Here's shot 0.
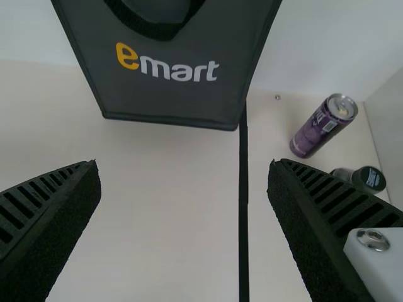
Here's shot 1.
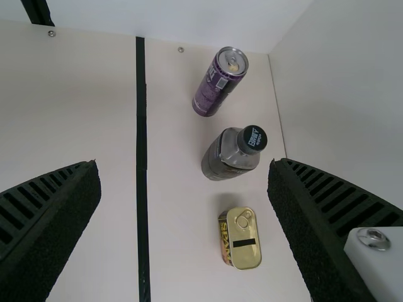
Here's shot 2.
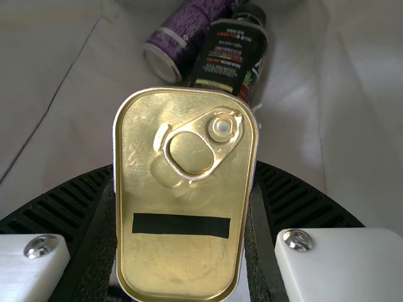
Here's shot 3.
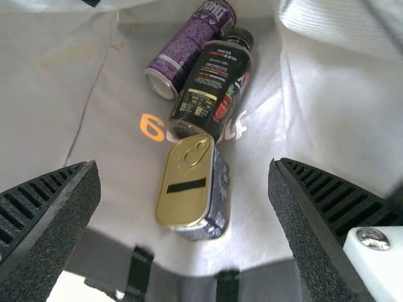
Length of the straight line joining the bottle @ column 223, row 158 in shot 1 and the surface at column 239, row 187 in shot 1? 143 mm
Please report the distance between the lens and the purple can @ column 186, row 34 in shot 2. 259 mm
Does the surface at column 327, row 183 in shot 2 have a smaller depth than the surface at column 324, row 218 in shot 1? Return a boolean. false
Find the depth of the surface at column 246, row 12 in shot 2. 276 mm
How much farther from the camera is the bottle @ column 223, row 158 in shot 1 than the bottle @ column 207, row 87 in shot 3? 90 mm
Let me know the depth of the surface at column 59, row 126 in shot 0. 513 mm
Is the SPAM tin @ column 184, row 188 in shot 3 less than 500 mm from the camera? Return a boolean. true
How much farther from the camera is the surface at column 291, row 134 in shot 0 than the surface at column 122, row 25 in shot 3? 162 mm
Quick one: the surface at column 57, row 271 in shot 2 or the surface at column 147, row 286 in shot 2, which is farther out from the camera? the surface at column 147, row 286 in shot 2
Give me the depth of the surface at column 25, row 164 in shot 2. 279 mm
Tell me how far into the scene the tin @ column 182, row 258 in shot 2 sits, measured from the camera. 101 mm
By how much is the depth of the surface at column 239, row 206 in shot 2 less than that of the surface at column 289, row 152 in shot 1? 443 mm
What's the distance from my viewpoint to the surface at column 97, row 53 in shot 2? 322 mm
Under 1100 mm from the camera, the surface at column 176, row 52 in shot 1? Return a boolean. true
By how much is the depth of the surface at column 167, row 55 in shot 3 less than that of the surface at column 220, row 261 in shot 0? 112 mm
